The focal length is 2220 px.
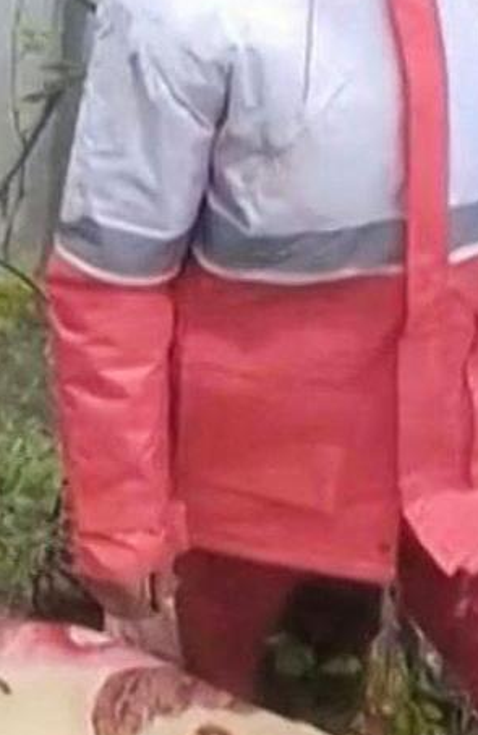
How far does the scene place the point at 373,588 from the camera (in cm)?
303

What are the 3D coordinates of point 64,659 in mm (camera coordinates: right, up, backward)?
(-213, -356, -2706)

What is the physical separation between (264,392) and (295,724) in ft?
1.33

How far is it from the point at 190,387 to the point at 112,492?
6.5 inches

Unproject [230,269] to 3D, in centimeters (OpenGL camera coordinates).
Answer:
(-1, 11, -250)

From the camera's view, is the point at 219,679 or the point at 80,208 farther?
the point at 219,679

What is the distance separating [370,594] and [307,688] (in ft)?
0.57

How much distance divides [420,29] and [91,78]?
360 mm

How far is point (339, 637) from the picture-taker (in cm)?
309

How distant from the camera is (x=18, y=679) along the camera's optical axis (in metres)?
2.67

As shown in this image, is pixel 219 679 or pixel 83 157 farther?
pixel 219 679

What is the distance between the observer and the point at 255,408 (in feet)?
8.45

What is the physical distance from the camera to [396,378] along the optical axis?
252 cm

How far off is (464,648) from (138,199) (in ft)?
2.33

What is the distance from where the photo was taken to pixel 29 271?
496 cm

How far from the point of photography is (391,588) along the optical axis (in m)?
2.85

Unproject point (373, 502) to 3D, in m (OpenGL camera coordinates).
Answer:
(0.16, -0.16, -2.58)

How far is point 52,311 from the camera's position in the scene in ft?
8.21

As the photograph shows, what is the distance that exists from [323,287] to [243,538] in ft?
1.12

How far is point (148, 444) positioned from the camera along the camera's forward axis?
2.50 metres

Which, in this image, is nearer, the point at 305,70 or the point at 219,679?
the point at 305,70
